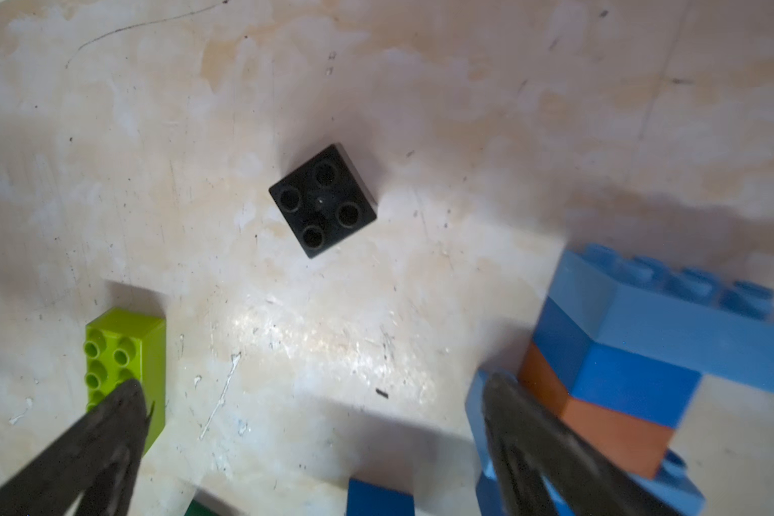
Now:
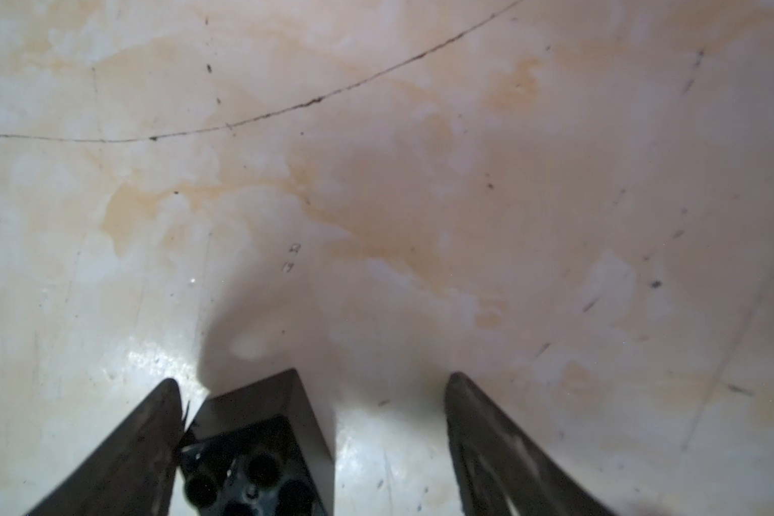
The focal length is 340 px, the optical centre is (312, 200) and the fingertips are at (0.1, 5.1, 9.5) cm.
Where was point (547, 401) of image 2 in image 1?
[529, 125]
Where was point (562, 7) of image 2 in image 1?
out of view
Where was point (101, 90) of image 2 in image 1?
out of view
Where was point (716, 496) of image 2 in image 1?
[669, 168]
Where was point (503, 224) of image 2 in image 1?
out of view
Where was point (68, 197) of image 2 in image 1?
[175, 59]
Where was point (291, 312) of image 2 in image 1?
[335, 103]
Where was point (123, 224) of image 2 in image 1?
[214, 69]
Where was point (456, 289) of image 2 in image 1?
[451, 56]
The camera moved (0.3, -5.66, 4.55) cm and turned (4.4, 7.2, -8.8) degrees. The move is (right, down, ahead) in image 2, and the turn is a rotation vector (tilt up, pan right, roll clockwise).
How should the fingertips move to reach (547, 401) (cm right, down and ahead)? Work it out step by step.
Match in image 1: (529, 125)
Lens distortion: small, but non-square pixels can throw off triangulation
Depth: about 9.5 cm
Right of the camera: about 6.6 cm
Down from the camera: about 5.2 cm
Offset = (right, down, depth) - fingertips = (6.6, 5.2, 9.5) - (0.1, 5.1, 9.5) = (6.5, 0.1, 0.0) cm
Between the fingers? no
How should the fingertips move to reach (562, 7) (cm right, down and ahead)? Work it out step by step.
Match in image 1: out of view, so can't triangulate
Depth: about 8.7 cm
Right of the camera: about 6.4 cm
Down from the camera: about -4.6 cm
Offset = (right, down, depth) - fingertips = (6.4, -4.6, 8.7) - (0.1, 5.1, 9.5) = (6.3, -9.7, -0.8) cm
Between the fingers? no
